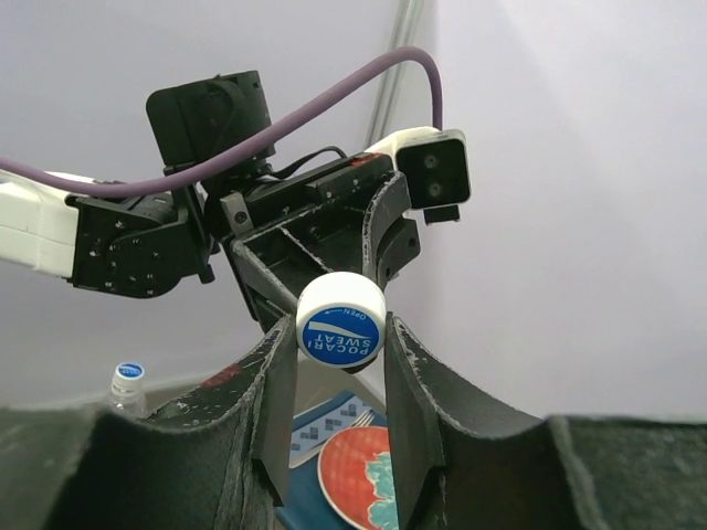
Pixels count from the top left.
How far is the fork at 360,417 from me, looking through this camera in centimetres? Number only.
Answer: 82.4
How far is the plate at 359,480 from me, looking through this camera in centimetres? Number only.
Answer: 67.4
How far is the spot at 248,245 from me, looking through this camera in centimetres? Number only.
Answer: 19.8
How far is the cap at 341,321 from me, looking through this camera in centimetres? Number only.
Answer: 13.3
